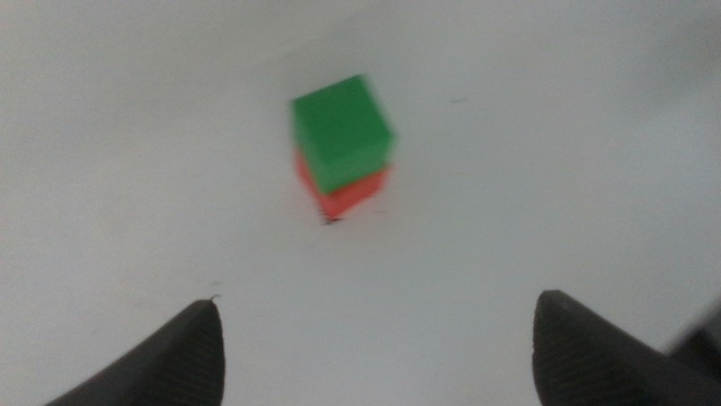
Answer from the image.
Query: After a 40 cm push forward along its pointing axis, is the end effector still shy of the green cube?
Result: no
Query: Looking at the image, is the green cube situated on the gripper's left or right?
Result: left
